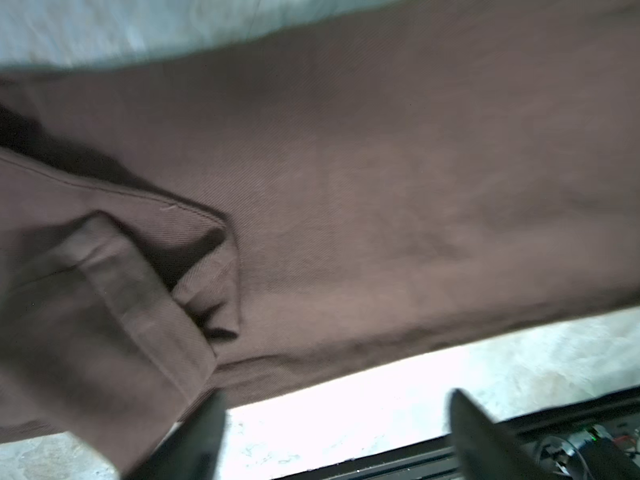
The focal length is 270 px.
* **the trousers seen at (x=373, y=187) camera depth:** 0.183 metres
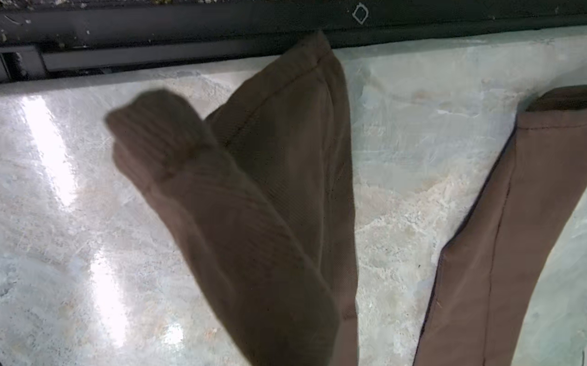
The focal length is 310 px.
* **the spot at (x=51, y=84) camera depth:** 0.170 metres
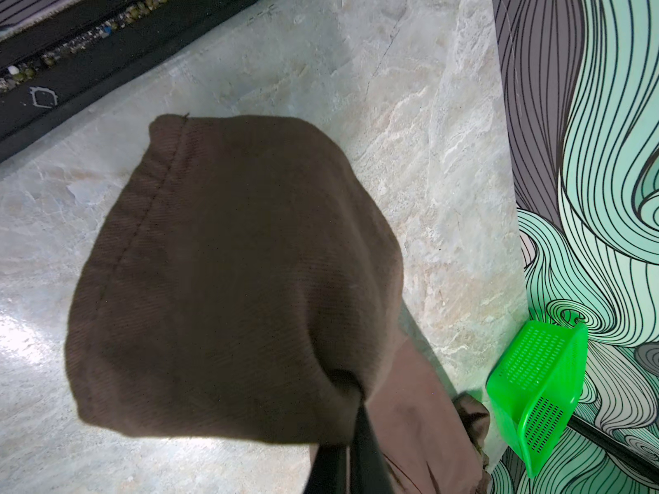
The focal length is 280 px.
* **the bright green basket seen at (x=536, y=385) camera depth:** 0.507 metres
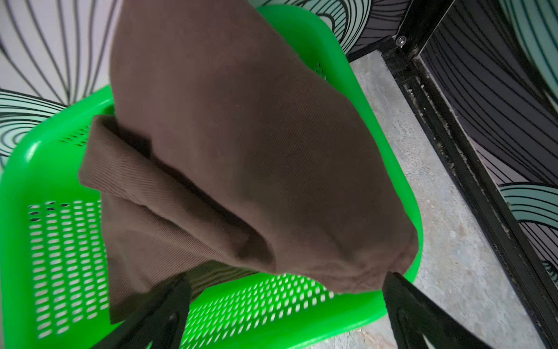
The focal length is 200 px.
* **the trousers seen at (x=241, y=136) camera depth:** 0.120 metres
